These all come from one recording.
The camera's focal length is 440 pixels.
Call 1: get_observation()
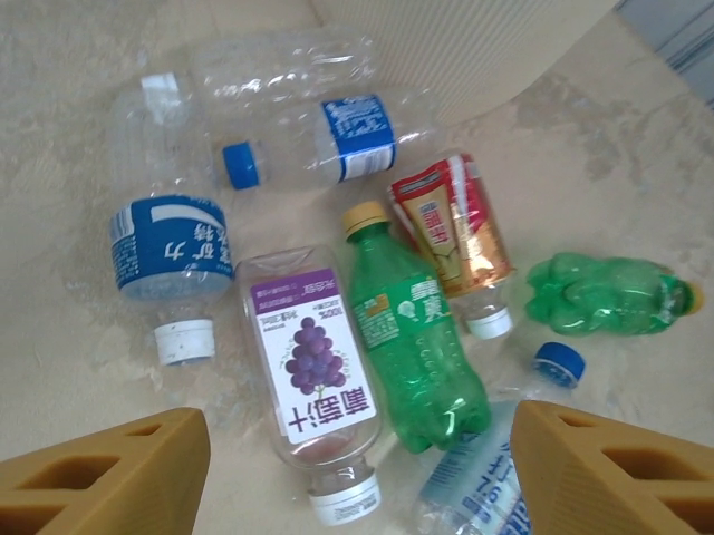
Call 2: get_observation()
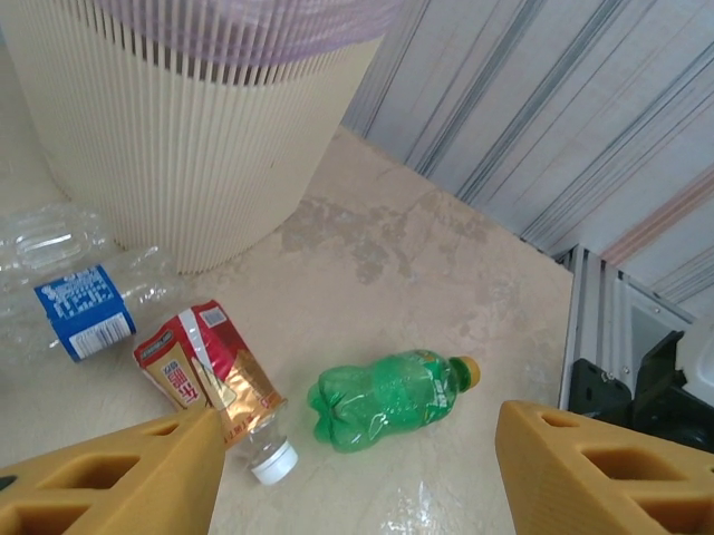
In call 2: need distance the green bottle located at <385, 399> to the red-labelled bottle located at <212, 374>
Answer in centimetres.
12.3
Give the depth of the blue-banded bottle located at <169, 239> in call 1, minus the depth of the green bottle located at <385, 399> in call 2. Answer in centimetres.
-8.4
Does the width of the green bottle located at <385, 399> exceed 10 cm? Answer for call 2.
nope
